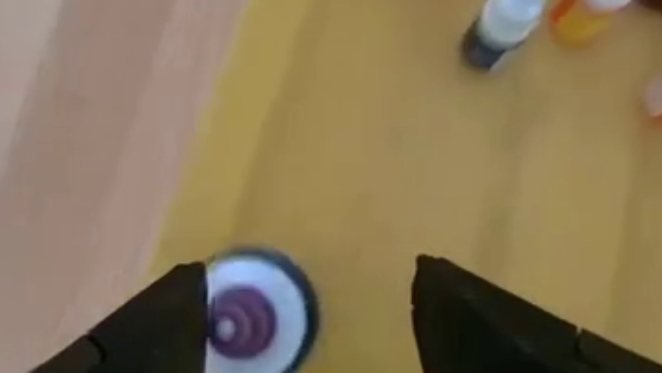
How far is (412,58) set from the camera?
24.4cm

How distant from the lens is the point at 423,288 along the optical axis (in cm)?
10.2

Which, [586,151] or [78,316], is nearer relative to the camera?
[78,316]

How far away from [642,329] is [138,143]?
0.199 meters

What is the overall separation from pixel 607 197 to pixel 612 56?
5.6cm

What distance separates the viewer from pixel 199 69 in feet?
0.786

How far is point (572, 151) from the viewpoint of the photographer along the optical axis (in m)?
0.241

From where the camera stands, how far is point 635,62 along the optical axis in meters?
0.249

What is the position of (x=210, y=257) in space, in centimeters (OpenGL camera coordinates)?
(-4.6, -2.7, -22.6)

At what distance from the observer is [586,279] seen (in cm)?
23.3

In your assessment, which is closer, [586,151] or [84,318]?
[84,318]

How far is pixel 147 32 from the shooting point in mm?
241

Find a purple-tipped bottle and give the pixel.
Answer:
(249,321)

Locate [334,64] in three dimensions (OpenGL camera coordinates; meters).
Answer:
(0.001, 0.049, -0.242)

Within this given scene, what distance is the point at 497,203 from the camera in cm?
23.6

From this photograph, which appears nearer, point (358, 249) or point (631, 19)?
point (358, 249)

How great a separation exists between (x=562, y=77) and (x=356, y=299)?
0.118 m
